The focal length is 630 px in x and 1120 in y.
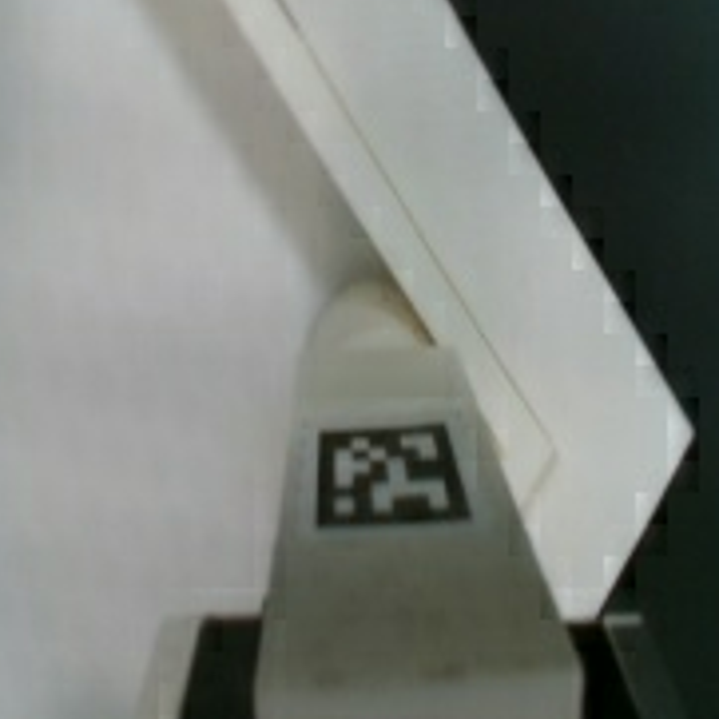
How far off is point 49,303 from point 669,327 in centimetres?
15.1

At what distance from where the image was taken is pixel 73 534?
15.6 cm

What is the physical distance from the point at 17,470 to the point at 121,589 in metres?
0.03

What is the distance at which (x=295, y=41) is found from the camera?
11.6cm

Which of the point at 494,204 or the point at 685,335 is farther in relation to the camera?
the point at 685,335

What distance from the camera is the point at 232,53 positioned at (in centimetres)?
14.1

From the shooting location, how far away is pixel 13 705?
6.37 inches

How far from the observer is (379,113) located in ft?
0.39

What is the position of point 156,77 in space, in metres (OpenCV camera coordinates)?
(-0.046, -0.036, 0.140)

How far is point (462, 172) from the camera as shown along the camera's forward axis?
0.399ft

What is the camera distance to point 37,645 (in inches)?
6.29

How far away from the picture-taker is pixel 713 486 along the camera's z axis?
0.544 ft

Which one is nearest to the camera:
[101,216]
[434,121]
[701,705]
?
[434,121]

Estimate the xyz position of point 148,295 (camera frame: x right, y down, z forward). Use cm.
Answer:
(-5.0, -0.8, 14.8)

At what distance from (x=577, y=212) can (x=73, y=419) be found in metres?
0.12

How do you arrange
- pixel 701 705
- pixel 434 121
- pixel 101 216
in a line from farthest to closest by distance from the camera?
pixel 701 705, pixel 101 216, pixel 434 121

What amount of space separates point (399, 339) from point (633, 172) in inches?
2.58

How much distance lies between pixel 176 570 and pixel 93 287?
4.4 cm

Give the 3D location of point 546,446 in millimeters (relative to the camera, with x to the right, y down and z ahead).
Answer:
(39, 10, 132)

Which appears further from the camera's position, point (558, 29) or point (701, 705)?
point (701, 705)

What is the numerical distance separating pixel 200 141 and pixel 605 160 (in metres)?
0.10

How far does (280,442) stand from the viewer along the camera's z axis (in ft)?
0.51

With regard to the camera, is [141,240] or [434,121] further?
[141,240]
